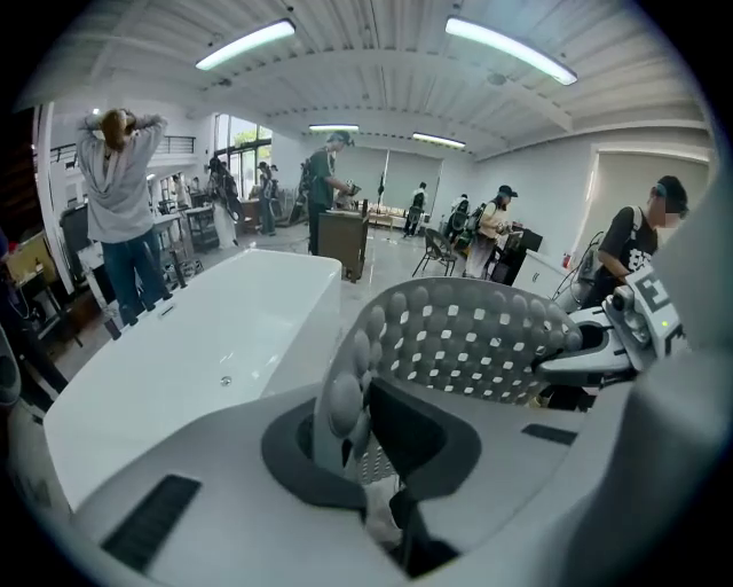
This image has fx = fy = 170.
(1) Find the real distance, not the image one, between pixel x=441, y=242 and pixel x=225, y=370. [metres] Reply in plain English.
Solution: 2.59 m or so.
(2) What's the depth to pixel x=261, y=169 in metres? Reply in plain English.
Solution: It's about 2.83 m away.
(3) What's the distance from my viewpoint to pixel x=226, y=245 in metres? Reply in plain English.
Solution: It's 2.50 m away.
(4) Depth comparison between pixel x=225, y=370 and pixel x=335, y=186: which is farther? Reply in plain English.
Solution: Pixel x=335, y=186 is the farther one.
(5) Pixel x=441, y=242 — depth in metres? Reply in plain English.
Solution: Roughly 2.22 m.
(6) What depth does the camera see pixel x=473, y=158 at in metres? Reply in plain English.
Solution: The depth is 3.99 m.
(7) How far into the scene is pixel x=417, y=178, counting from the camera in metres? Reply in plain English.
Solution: 4.63 m.
